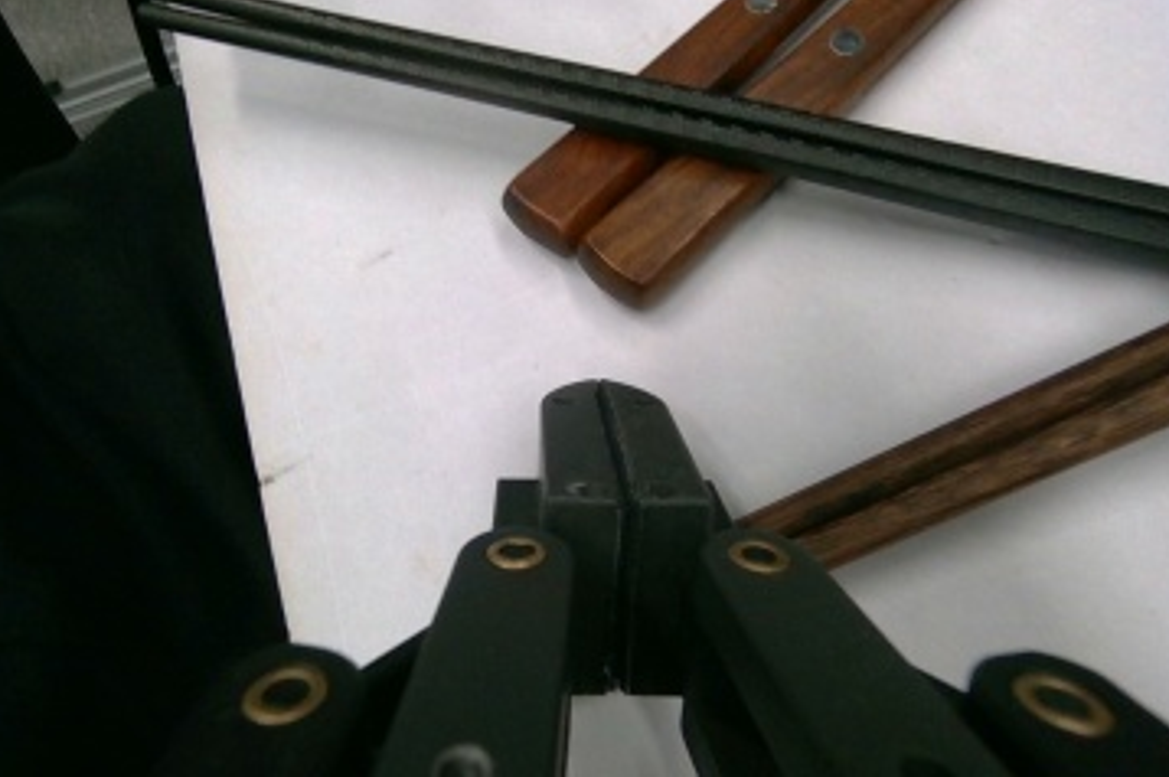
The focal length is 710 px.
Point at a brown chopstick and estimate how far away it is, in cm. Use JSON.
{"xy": [1144, 386], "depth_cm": 10.0}
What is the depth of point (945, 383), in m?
0.109
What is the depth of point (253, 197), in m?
0.143
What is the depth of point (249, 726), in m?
0.050
